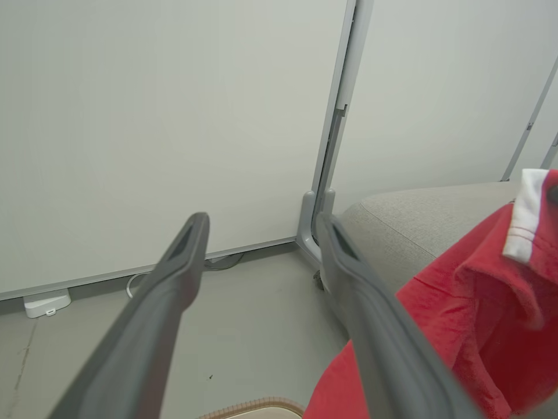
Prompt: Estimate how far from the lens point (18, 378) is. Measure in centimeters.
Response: It's 51.2 centimeters away.

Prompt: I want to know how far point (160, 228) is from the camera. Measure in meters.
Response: Depth: 0.694 meters.

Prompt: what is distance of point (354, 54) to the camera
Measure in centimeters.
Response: Roughly 71.4 centimeters.

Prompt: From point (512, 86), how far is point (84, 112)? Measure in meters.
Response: It's about 1.403 meters.

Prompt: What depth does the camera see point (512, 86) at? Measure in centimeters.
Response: That's 105.6 centimeters.

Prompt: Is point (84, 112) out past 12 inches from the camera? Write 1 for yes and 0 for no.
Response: 1

